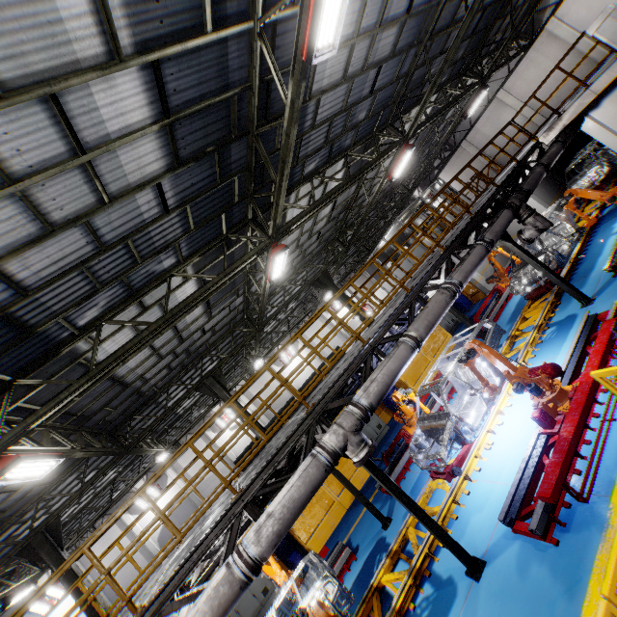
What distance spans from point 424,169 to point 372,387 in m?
19.1

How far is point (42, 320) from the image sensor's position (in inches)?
236

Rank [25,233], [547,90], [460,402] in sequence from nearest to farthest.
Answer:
[25,233] < [460,402] < [547,90]

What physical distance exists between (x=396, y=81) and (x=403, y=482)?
13521 millimetres

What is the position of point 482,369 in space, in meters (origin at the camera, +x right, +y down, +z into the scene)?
(5.40, 1.90, 9.57)

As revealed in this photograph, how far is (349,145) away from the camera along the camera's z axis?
446 inches

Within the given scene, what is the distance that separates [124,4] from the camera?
3.64 metres

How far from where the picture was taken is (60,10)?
326 centimetres

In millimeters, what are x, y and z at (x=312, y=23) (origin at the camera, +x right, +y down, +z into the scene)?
(58, -3777, 4090)

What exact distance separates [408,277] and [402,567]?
7.08 meters

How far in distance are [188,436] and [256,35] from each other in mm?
28252

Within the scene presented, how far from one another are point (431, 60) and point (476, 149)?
16057 millimetres

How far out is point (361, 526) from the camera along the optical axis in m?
10.4

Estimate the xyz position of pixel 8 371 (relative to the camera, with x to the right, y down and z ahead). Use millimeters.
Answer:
(-6050, 1272, 6215)

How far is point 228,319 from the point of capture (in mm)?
14453

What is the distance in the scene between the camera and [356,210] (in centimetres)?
1877

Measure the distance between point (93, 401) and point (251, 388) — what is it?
791 inches

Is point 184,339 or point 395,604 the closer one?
point 395,604

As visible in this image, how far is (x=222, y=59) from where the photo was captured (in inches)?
200

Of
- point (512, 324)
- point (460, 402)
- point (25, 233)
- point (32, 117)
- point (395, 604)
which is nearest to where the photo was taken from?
point (32, 117)

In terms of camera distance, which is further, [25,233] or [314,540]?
[314,540]

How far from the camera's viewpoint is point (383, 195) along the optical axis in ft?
69.6

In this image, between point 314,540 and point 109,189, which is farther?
point 314,540
